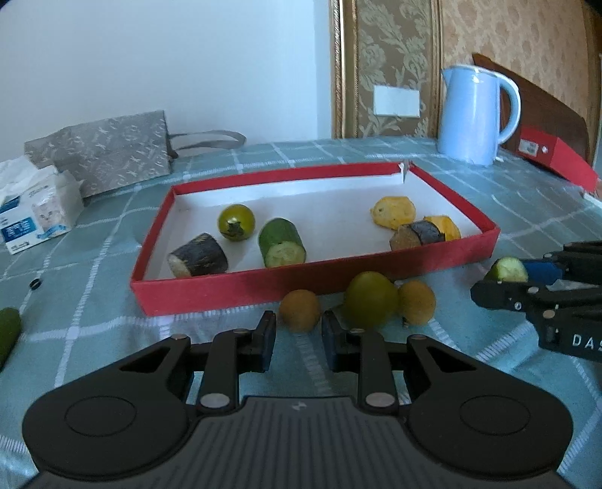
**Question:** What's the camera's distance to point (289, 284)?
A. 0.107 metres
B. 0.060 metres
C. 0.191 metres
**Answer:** C

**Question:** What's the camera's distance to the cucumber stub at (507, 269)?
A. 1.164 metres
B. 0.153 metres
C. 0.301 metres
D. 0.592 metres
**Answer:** B

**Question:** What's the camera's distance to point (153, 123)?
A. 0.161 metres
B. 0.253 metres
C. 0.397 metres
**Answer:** C

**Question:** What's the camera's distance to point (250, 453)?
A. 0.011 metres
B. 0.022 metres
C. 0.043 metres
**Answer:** C

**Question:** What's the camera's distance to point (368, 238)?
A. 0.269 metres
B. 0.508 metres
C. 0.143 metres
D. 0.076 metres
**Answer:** A

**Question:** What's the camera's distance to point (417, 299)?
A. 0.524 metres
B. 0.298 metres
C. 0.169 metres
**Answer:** C

